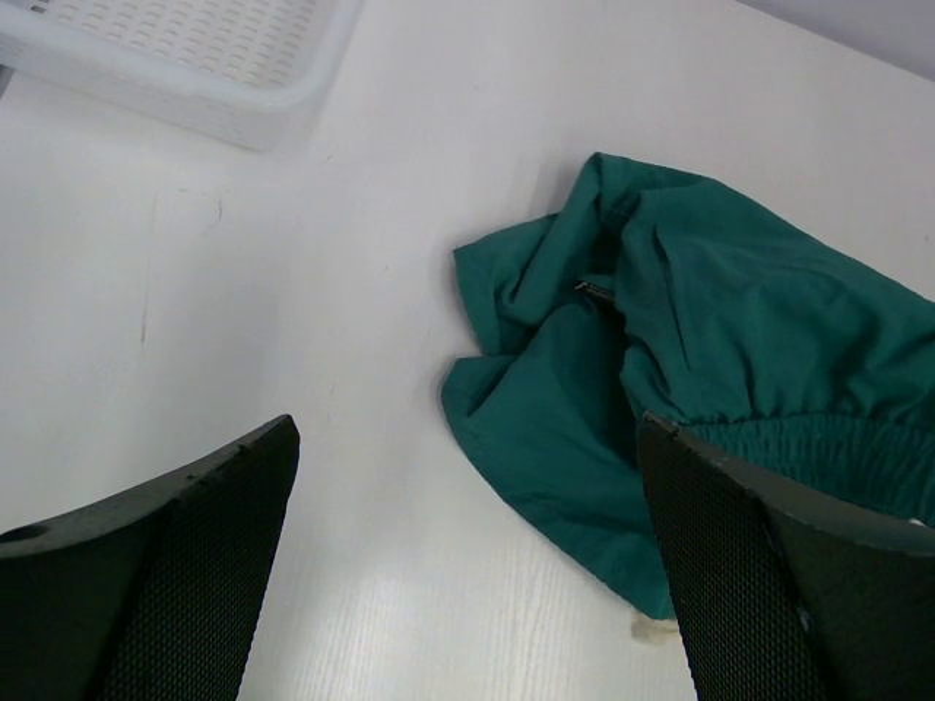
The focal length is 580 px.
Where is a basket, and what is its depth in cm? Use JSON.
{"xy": [209, 76], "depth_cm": 35.5}
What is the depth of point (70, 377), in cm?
34.1
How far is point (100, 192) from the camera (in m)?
0.38
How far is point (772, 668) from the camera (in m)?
0.08
